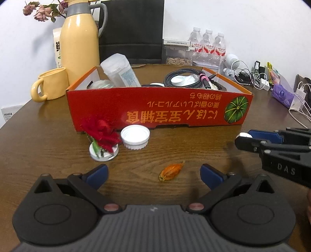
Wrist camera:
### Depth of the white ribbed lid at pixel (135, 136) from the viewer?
around 20.1 centimetres

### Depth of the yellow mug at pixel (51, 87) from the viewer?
around 32.6 centimetres

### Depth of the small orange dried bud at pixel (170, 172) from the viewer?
around 16.1 centimetres

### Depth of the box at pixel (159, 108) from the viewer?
around 21.3 centimetres

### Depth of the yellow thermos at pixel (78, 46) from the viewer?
around 34.8 centimetres

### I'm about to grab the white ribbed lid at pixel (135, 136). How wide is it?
around 4.0 centimetres

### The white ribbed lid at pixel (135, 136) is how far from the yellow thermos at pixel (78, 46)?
around 36.6 centimetres

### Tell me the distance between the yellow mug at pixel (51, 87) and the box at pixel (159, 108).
around 33.4 centimetres

